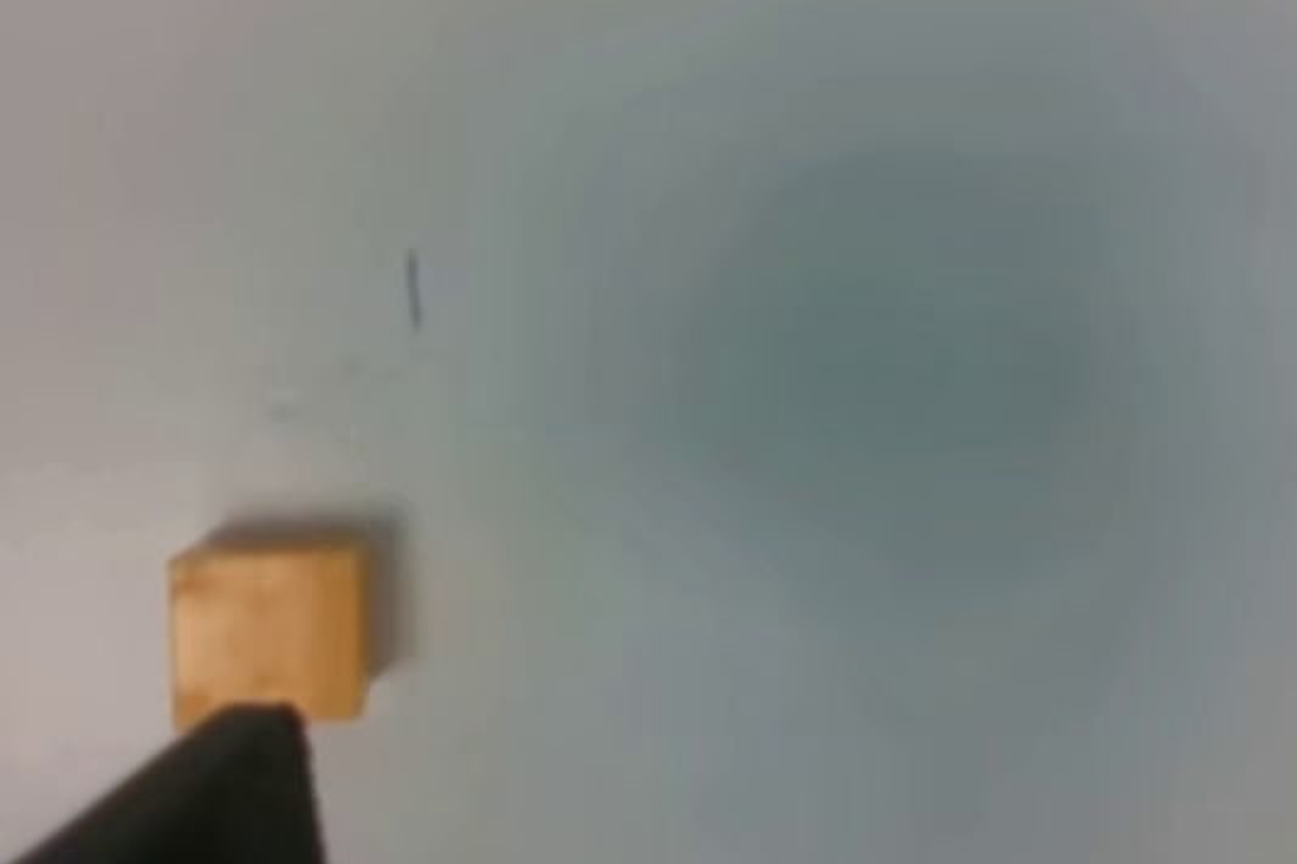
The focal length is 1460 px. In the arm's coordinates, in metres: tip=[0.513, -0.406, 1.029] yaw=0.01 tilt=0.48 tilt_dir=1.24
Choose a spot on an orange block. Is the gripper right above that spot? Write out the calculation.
Orange block: pixel (268, 616)
Going straight down, the gripper lands at: (610, 573)
Error right in the picture ≈ -0.083 m
Error up in the picture ≈ -0.008 m
Picture right, in the arm's axes = (cos(yaw), sin(yaw)) = (cos(0.01), sin(0.01)) = (1.000, 0.010)
Picture up, in the arm's axes = (-sin(yaw), cos(yaw)) = (-0.010, 1.000)
Move = error right · picture right + error up · picture up = -0.083 · (1.000, 0.010) + (-0.008) · (-0.010, 1.000) = (-0.083, -0.009) m
Goal = tip + move = (0.513, -0.406) + (-0.083, -0.009) = (0.430, -0.415) m
Length of the move = √((-0.083)² + (-0.009)²) = 0.083 m
Lined up (within 0.02 m)? 0.083 ≥ 0.02, so no
